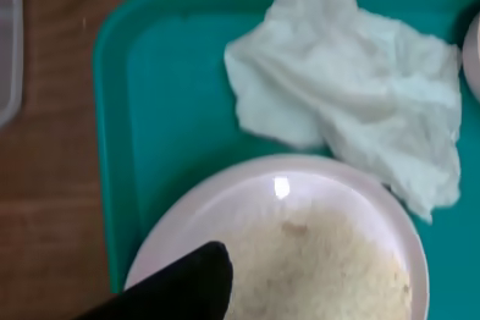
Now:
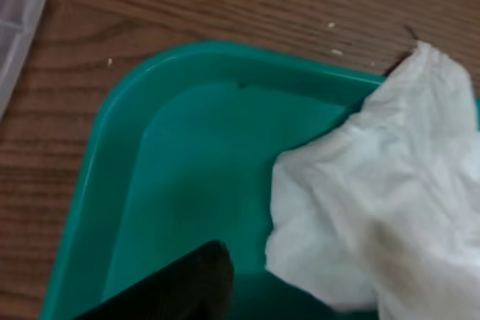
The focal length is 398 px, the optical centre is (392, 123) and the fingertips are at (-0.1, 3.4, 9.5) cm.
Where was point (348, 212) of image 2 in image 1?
[284, 71]
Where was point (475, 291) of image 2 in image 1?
[383, 105]
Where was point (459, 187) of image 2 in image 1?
[353, 41]
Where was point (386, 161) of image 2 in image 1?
[299, 37]
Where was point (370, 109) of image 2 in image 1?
[278, 5]
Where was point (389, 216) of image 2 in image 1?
[312, 70]
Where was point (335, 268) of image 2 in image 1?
[286, 113]
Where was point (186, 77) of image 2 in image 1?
[144, 18]
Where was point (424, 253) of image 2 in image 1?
[342, 89]
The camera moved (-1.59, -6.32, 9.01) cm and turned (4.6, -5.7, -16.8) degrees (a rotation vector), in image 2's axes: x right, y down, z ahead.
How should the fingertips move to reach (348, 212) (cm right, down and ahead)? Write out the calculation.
Match in image 1: (284, 71)
Lens distortion: small
With the camera's turn undone = (284, 71) rotated by (-4.6, 5.7, 16.8) degrees = (340, 81)
Parallax in y = 81 - 212 = -131 px
Pixels from centre = 81 - 123 = -42 px
Depth = (focal length * move down - pixels from centre * move ahead) / parallax = (398 * (-6.32) - (-42) * 9.01) / (-131) = (-2515.36 - (-378.42)) / (-131) = -2136.94 / (-131) = 16.3 cm
Right of the camera = (x - centre x) * depth / focal length = (348 - 392) * 16.3 / 398 = -1.8 cm
Down from the camera = (y - centre y) * depth / focal length = (212 - 123) * 16.3 / 398 = 3.6 cm
Offset = (right, down, depth) - fingertips = (-1.8, 3.6, 16.3) - (-0.1, 3.4, 9.5) = (-1.7, 0.2, 6.8) cm
Between the fingers? no
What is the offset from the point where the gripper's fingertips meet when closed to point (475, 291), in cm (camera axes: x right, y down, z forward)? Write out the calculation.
Match in image 1: (383, 105)
Lens distortion: small
With the camera's turn undone = (383, 105) rotated by (-4.6, 5.7, 16.8) degrees = (423, 140)
Parallax in y = 140 - 291 = -151 px
Pixels from centre = 140 - 123 = 17 px
Depth = (focal length * move down - pixels from centre * move ahead) / parallax = (398 * (-6.32) - 17 * 9.01) / (-151) = (-2515.36 - 153.17) / (-151) = -2668.53 / (-151) = 17.7 cm
Right of the camera = (x - centre x) * depth / focal length = (475 - 392) * 17.7 / 398 = 3.7 cm
Down from the camera = (y - centre y) * depth / focal length = (291 - 123) * 17.7 / 398 = 7.5 cm
Offset = (right, down, depth) - fingertips = (3.7, 7.5, 17.7) - (-0.1, 3.4, 9.5) = (3.8, 4.1, 8.2) cm
Between the fingers? no
